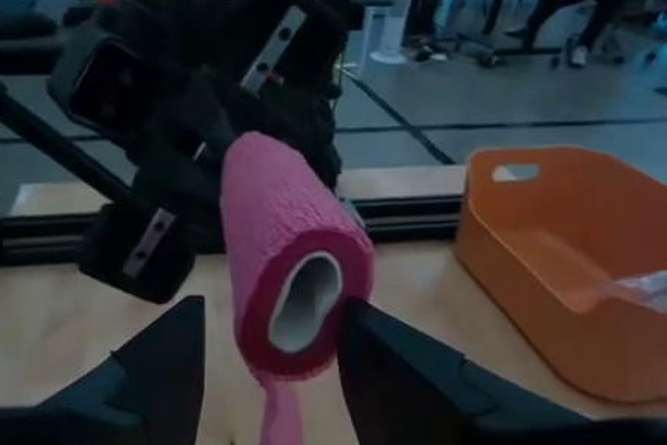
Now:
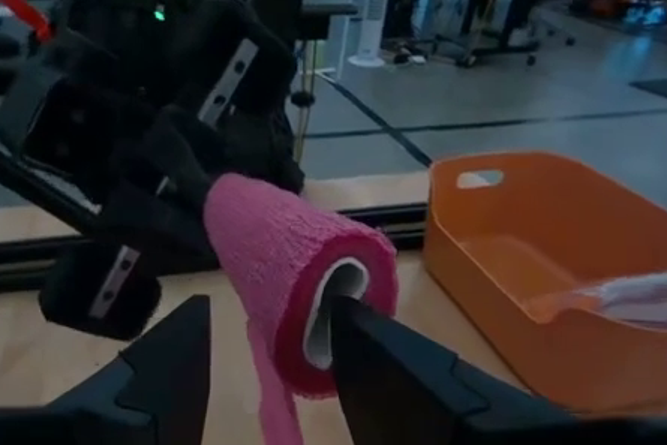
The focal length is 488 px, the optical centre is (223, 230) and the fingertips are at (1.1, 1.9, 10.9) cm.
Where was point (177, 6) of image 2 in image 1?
out of view
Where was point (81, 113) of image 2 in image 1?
[128, 73]
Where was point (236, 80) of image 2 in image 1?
[281, 47]
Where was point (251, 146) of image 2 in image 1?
[293, 122]
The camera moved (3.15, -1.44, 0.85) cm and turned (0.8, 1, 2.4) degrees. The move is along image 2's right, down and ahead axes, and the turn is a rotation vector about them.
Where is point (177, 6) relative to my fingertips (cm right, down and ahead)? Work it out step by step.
Match in image 1: out of view, so can't triangulate
Depth by eye ≈ 29.0 cm
Right of the camera = (x − centre x) × depth / focal length = (177 − 223) × 29.0 / 488 = -2.7 cm
Down from the camera = (y − centre y) × depth / focal length = (6 − 230) × 29.0 / 488 = -13.3 cm
Offset = (right, down, depth) − fingertips = (-2.7, -13.3, 29.0) − (1.1, 1.9, 10.9) = (-3.8, -15.2, 18.1) cm
Between the fingers? no
